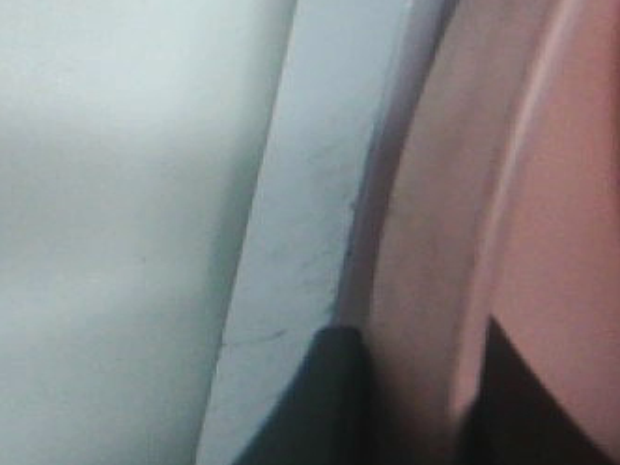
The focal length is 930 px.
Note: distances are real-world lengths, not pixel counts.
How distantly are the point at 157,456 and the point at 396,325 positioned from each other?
9.1cm

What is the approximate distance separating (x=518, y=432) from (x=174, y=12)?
0.098 meters

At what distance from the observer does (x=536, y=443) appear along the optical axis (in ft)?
0.291

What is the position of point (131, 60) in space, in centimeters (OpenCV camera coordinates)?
(-3.0, -2.9, 15.7)

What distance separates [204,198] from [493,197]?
8.9 cm

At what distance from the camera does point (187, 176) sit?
0.168 metres

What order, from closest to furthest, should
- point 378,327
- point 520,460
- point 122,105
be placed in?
point 520,460
point 378,327
point 122,105

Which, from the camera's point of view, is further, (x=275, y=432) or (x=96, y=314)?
(x=96, y=314)

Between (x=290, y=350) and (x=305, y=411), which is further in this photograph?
(x=290, y=350)

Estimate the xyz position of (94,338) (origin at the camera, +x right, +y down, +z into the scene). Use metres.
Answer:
(-0.037, 0.018, 0.167)

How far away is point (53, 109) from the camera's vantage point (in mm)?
152

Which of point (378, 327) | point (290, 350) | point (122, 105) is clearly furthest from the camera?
point (122, 105)

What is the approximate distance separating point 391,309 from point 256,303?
0.041m

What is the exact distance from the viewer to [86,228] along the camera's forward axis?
0.161 m

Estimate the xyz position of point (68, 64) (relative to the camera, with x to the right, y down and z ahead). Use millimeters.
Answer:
(-39, -27, 152)

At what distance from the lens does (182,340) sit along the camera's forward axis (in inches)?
6.98

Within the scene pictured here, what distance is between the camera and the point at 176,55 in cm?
16.1

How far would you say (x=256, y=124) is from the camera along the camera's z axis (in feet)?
0.567

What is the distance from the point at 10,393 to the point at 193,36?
2.61 inches

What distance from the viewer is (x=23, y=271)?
15.7cm

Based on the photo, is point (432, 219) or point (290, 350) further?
point (290, 350)

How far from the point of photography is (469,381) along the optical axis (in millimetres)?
93
